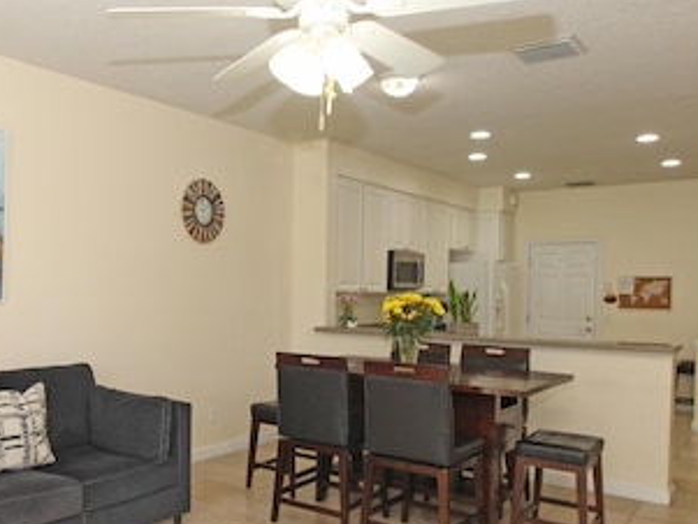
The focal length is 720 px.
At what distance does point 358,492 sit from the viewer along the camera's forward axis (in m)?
4.65

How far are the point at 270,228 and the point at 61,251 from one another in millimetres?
2222

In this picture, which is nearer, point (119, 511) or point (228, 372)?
point (119, 511)

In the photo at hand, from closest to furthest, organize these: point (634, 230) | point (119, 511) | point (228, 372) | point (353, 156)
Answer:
1. point (119, 511)
2. point (228, 372)
3. point (353, 156)
4. point (634, 230)

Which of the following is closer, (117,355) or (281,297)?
(117,355)

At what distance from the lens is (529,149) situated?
6.96 metres

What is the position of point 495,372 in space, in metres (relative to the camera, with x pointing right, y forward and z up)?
(0.85, 4.57, -0.68)

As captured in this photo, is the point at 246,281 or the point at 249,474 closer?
the point at 249,474

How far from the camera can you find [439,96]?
199 inches

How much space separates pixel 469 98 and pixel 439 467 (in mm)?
2612

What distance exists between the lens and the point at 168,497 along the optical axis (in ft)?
12.0

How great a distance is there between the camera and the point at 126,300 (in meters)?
4.67

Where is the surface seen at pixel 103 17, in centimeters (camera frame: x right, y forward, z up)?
(-118, 335, 117)

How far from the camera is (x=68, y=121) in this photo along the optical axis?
14.0ft

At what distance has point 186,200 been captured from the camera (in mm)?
5202

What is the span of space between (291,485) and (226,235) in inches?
84.6

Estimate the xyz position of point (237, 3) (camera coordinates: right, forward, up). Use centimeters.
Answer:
(-52, 330, 117)

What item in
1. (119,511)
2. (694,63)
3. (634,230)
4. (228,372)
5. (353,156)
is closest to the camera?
(119,511)

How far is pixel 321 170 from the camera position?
630 cm

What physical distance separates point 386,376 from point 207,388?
2.11 m

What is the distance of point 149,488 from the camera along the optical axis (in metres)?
3.53

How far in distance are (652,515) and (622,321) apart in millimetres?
4697

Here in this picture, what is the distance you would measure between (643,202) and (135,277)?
649 cm
